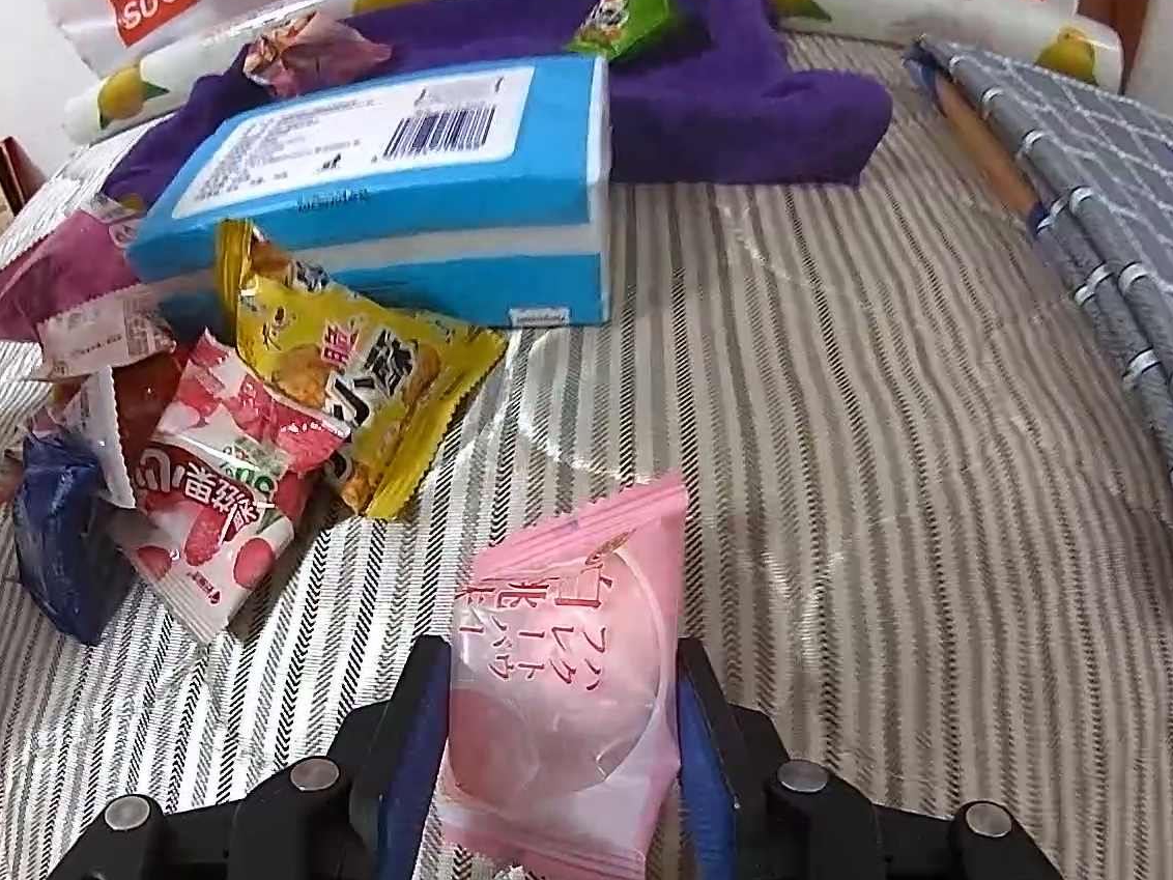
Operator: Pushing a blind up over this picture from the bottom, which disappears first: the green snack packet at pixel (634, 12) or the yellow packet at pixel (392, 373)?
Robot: The yellow packet.
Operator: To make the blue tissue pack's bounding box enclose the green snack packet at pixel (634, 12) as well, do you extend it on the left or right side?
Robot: Right.
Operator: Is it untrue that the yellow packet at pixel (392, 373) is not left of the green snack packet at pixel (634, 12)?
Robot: Yes.
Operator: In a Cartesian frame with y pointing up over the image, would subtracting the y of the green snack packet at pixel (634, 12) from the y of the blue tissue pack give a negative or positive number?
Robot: Negative.
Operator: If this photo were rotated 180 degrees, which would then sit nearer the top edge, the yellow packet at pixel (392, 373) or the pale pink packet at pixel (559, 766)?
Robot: The pale pink packet.
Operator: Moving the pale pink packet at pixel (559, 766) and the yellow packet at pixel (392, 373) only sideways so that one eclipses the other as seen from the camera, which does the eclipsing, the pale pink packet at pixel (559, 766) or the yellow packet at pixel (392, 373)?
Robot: The pale pink packet.
